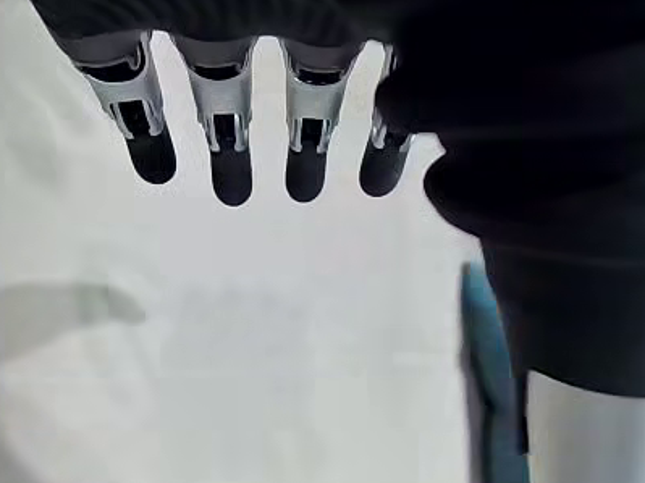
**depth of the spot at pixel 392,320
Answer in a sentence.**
The distance from the camera to the spot at pixel 392,320 comes out to 0.362 metres.

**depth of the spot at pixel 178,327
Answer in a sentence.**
The distance from the camera to the spot at pixel 178,327 comes out to 0.253 metres.

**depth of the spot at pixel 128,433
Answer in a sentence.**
The distance from the camera to the spot at pixel 128,433 comes out to 0.233 metres.

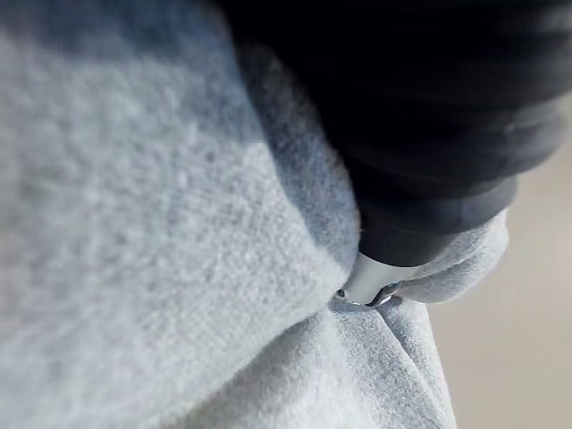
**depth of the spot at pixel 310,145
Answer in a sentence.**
The distance from the camera to the spot at pixel 310,145 comes out to 0.058 metres.

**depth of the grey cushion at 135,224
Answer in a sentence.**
The distance from the camera to the grey cushion at 135,224 comes out to 0.043 metres.

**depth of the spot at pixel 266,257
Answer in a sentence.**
The distance from the camera to the spot at pixel 266,257 comes out to 0.058 metres.

